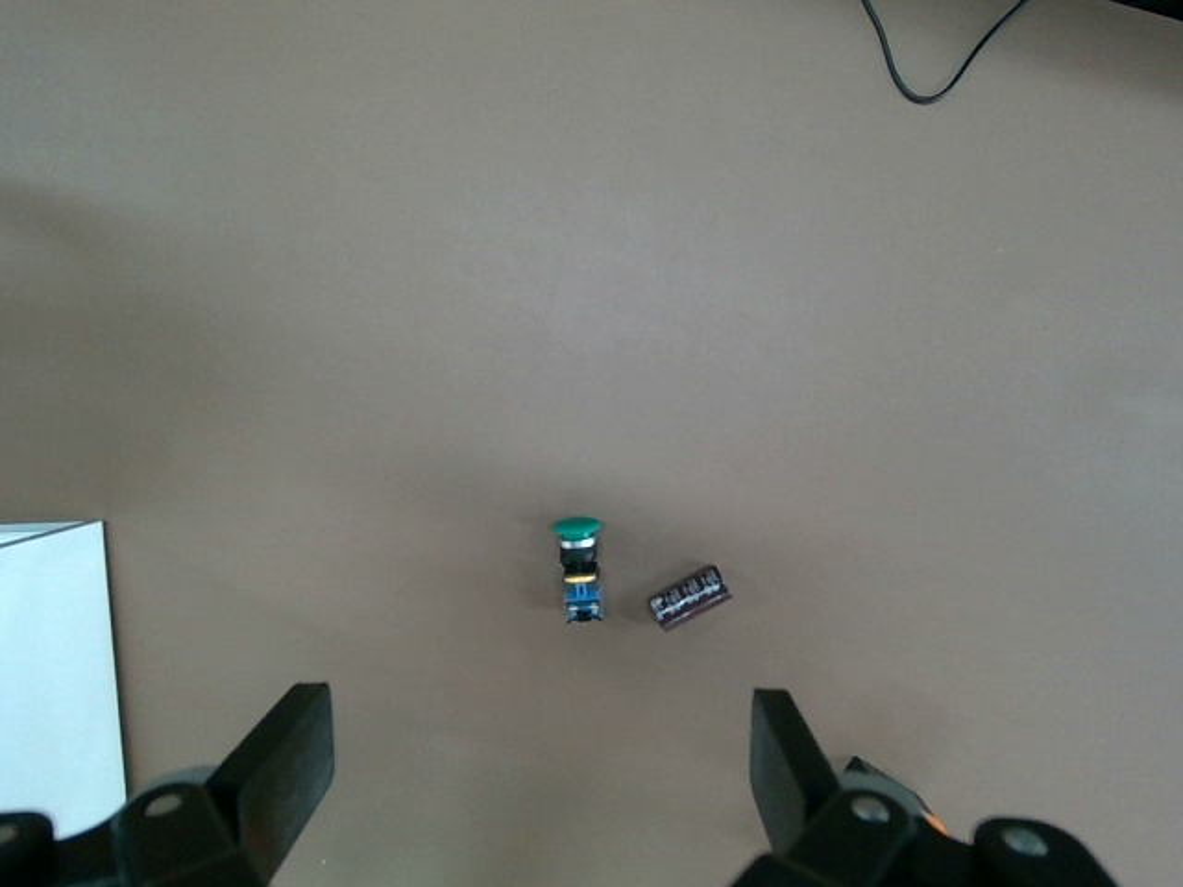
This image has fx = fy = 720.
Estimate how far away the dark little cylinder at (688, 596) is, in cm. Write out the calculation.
Actual span ~ 6.2 cm
Edge pixels: (653, 615), (722, 579)
Span in the image = sqrt((722 - 653)**2 + (615 - 579)**2) = 78 px
Distance = focal length * actual span / span in the image = 720 * 6.2 / 78 = 57.2 cm
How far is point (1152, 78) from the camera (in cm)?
54.3
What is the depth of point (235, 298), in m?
0.574
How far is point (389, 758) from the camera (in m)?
0.612
